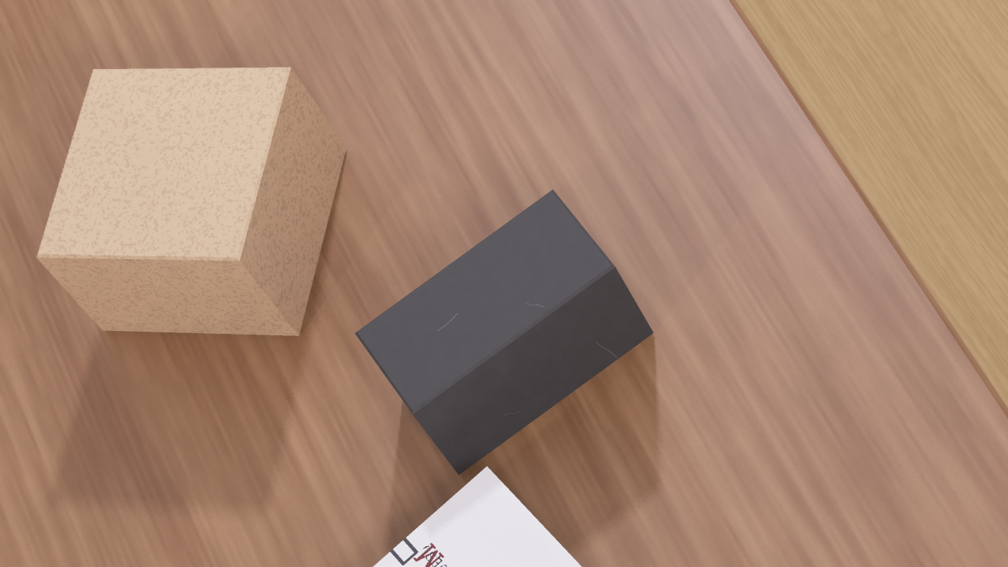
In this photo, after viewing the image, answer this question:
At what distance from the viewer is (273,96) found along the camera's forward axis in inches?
36.73

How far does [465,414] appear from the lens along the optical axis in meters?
0.881

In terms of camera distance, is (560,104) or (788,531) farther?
(560,104)

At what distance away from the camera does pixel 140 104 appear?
94.9 centimetres

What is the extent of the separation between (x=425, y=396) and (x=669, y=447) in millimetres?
77

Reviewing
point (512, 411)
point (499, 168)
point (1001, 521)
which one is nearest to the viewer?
point (1001, 521)

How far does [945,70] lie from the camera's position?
176.3cm

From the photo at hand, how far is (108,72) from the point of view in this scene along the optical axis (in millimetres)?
960

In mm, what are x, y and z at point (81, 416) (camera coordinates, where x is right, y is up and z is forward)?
(-139, -44, 960)

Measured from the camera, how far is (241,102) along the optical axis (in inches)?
36.85

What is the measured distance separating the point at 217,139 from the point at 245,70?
2.7 centimetres

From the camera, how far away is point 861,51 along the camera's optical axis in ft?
5.869

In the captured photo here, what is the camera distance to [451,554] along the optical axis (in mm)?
866

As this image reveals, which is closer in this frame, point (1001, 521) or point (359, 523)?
point (1001, 521)

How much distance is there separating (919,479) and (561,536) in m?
0.109

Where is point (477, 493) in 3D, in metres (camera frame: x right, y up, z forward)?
(-0.008, -0.063, 0.873)

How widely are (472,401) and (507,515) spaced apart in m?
0.037
